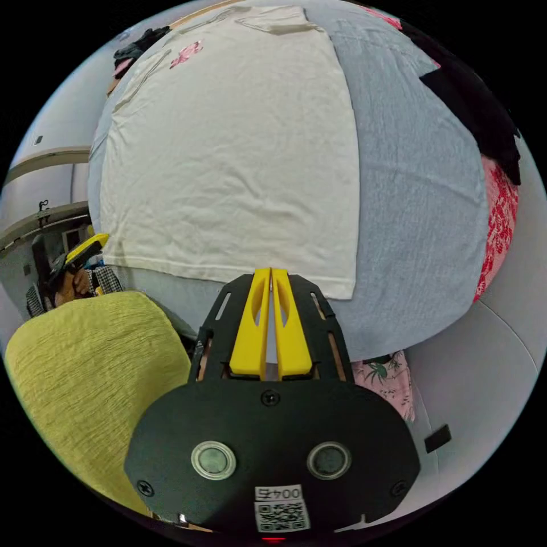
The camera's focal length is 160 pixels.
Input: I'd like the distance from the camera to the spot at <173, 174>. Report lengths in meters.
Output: That's 0.224 m.
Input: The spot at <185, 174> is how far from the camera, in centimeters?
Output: 22.1 cm, roughly.
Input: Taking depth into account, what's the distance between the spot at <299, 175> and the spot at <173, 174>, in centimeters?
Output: Around 23.1 cm, point to point.
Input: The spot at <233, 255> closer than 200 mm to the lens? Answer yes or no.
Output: no
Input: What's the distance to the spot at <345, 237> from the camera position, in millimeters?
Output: About 205 mm.
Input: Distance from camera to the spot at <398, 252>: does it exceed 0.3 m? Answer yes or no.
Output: no
